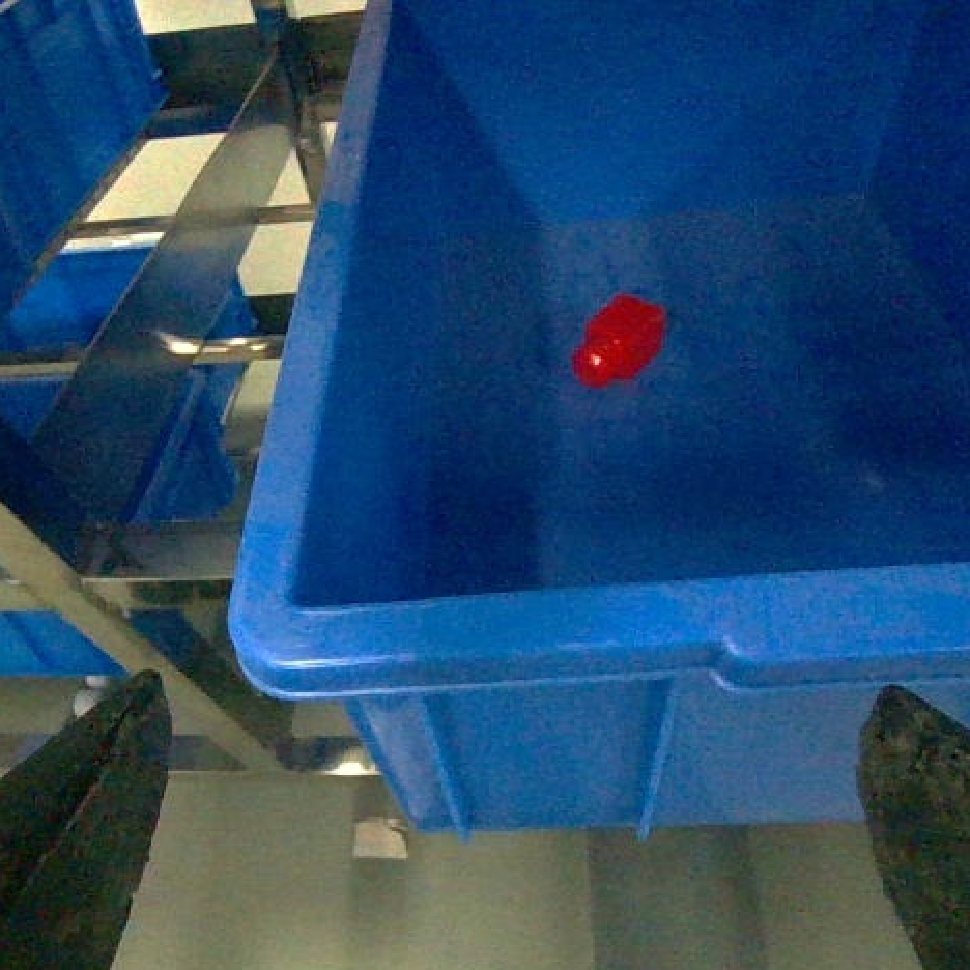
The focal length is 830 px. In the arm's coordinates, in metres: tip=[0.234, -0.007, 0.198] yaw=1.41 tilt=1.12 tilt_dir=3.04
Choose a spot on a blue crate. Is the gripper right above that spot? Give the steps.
Blue crate: pixel (624, 602)
Going straight down, the gripper lands at: (547, 950)
Offset right in the image ≈ 0.025 m
Offset up in the image ≈ 0.056 m
Image right, in the arm's axes = (cos(yaw), sin(yaw)) = (cos(1.41), sin(1.41)) = (0.160, 0.987)
Image up, in the arm's axes = (-sin(yaw), cos(yaw)) = (-0.987, 0.160)
Move = offset right × image right + offset up × image up = 0.025 × (0.160, 0.987) + 0.056 × (-0.987, 0.160) = (-0.051, 0.034) m
New position = tip + move = (0.234, -0.007) + (-0.051, 0.034) = (0.183, 0.027) m
Distance to move = √((-0.051)² + 0.034²) = 0.061 m
Lined up (within 0.02 m)? 0.061 ≥ 0.02, so no
